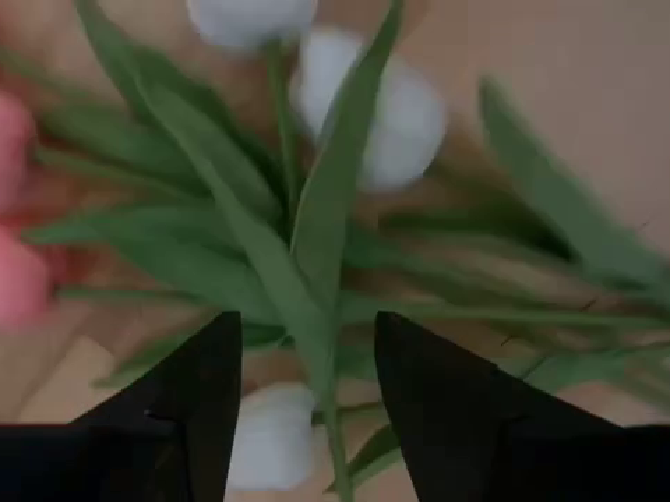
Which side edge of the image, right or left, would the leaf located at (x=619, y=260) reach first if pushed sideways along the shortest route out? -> right
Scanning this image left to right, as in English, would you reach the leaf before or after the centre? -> after
